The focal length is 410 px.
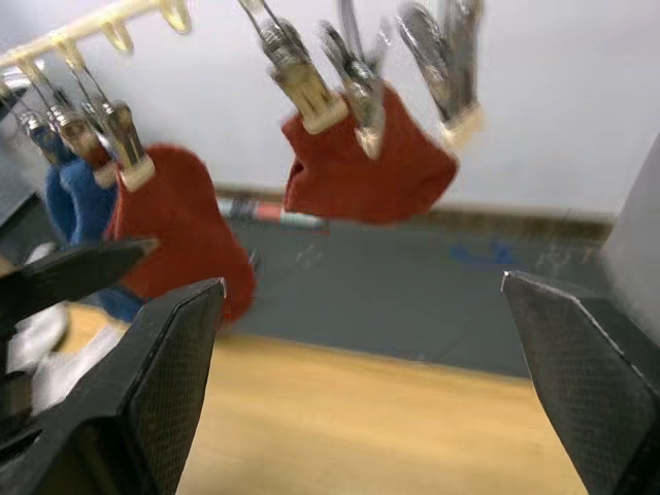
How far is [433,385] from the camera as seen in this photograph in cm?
28.1

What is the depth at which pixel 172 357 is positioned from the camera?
0.07 m

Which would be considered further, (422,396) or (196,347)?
(422,396)

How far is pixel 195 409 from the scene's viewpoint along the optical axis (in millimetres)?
82

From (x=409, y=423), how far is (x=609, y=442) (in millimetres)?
223

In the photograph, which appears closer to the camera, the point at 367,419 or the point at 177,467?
the point at 177,467

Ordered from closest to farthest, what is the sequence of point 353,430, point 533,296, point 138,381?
point 138,381, point 533,296, point 353,430

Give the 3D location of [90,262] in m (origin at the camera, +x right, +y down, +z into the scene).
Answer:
(-0.119, 0.009, 0.198)

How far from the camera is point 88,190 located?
255 millimetres

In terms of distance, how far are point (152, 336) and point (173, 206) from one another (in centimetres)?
22.3

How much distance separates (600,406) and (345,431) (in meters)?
0.24

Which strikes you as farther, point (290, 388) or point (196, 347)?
point (290, 388)

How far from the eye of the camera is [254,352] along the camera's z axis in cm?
33.4

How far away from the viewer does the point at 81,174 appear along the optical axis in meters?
0.25

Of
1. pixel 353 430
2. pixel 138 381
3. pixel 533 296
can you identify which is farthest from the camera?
pixel 353 430

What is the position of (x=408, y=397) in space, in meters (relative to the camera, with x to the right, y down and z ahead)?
(0.056, 0.108, 0.280)

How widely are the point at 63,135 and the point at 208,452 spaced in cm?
23.2

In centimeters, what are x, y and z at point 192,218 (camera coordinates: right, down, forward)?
(-9.8, -1.9, 28.8)

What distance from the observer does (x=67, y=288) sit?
192 millimetres

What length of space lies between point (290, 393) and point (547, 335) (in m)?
0.25

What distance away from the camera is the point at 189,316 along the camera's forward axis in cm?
7.9

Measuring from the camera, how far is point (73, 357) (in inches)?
14.80

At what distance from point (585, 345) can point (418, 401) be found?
0.23 m
